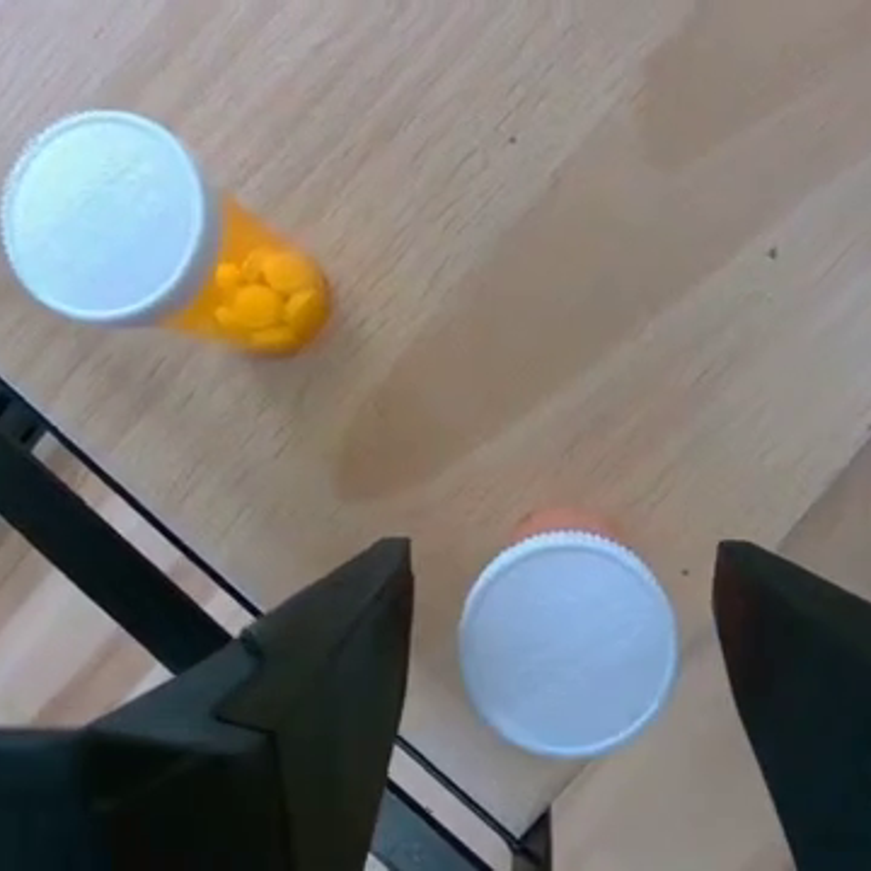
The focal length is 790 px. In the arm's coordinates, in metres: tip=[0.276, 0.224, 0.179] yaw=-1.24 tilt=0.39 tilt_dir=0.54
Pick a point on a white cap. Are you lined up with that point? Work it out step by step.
White cap: pixel (569, 615)
Going straight down, the gripper lands at: (581, 579)
Gap right in the image ≈ -0.002 m
Gap up in the image ≈ -0.002 m
Image right, in the arm's axes = (cos(yaw), sin(yaw)) = (cos(-1.24), sin(-1.24)) = (0.325, -0.946)
Image up, in the arm's axes = (-sin(yaw), cos(yaw)) = (0.946, 0.325)
Move = gap right · image right + gap up · image up = -0.002 · (0.325, -0.946) + (-0.002) · (0.946, 0.325) = (-0.003, 0.001) m
New position = tip + move = (0.276, 0.224) + (-0.003, 0.001) = (0.273, 0.225) m
Length of the move = √((-0.003)² + 0.001²) = 0.003 m
Lined up (within 0.02 m)? 0.003 < 0.02, so yes
